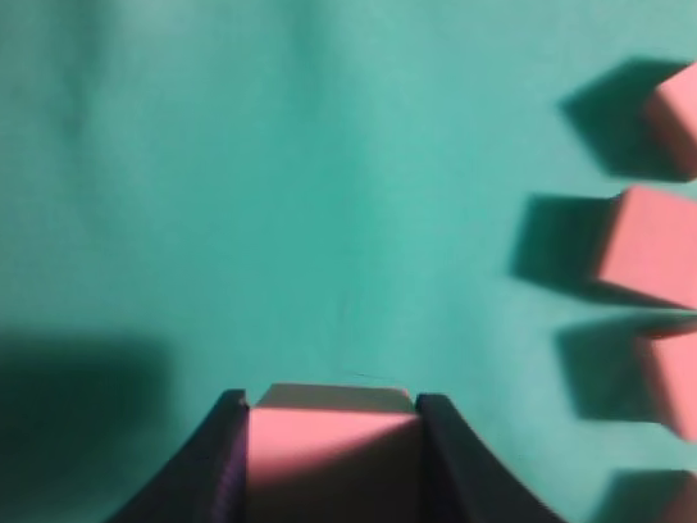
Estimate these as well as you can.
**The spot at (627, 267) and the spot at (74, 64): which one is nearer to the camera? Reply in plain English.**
That would be the spot at (627, 267).

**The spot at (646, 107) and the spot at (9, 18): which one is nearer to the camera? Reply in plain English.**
That would be the spot at (646, 107).

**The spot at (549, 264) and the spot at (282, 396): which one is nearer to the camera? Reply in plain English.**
That would be the spot at (282, 396).

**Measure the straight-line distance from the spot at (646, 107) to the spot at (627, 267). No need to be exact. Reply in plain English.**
I get 6 centimetres.

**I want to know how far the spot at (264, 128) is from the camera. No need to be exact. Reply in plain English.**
Roughly 24 centimetres.

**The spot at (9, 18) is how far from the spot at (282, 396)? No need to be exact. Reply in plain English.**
About 24 centimetres, straight-line.

